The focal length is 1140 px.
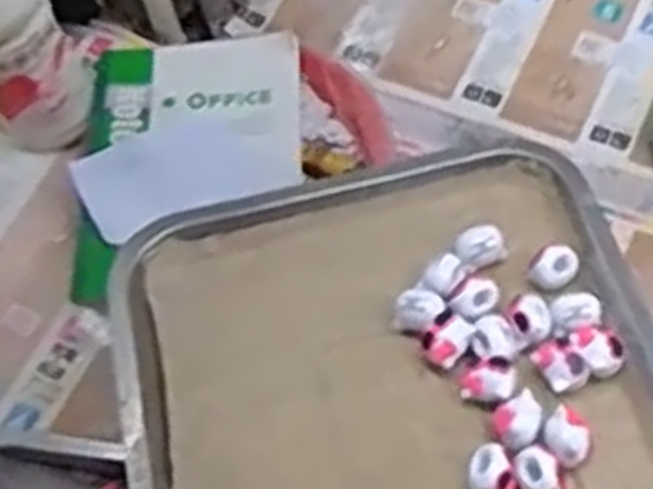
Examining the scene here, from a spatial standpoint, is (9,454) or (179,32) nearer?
(9,454)

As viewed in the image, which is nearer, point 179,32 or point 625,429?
point 625,429

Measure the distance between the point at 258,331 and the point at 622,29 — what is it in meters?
0.368

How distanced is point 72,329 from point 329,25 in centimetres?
27.8

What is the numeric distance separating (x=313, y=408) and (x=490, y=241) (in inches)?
4.91

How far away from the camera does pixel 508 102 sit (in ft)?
2.553

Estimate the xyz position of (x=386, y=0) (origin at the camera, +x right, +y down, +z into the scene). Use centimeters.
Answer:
(4.5, -18.2, 84.3)

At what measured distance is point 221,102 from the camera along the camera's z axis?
2.547ft

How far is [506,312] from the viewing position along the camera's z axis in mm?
586

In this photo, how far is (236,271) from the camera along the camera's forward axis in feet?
2.052

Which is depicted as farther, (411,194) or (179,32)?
(179,32)

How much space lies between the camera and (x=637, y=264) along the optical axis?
713 millimetres

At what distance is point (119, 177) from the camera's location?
761 mm

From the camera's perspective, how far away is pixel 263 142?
751mm

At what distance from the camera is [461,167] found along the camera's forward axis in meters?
0.642

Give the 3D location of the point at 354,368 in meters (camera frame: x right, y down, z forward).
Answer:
(0.015, 0.062, 0.585)

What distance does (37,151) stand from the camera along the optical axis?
805 millimetres

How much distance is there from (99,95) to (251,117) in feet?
0.341

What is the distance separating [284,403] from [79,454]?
0.601ft

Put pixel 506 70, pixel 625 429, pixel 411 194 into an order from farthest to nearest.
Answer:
pixel 506 70, pixel 411 194, pixel 625 429

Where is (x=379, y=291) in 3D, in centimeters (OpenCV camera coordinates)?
(2.9, 2.4, 60.5)

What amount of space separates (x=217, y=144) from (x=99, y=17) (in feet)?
0.528

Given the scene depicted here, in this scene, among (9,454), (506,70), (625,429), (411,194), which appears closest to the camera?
(625,429)
